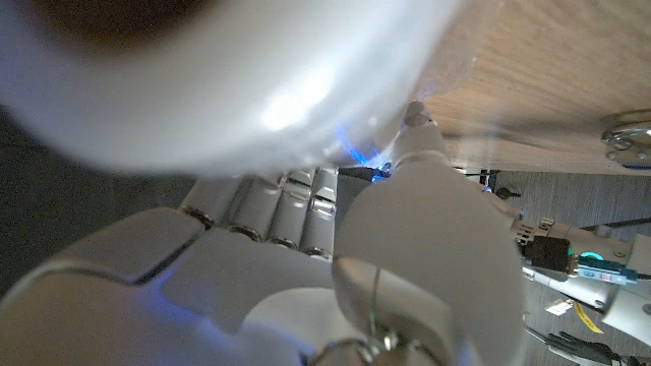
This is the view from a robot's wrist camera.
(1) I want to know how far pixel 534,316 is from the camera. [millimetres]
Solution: 1618 mm
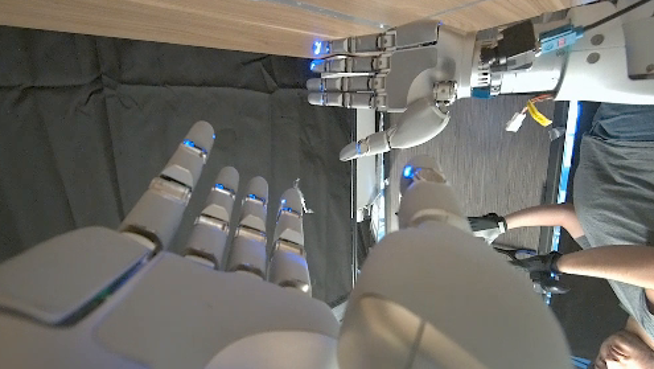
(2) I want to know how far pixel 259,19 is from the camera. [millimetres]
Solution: 492 mm
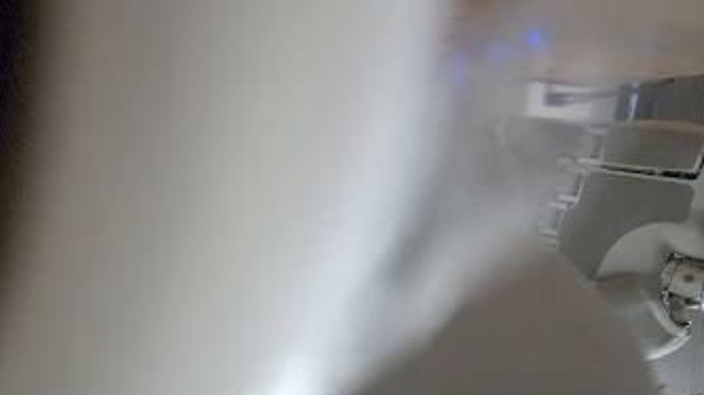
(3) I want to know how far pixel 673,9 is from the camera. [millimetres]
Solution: 445 mm
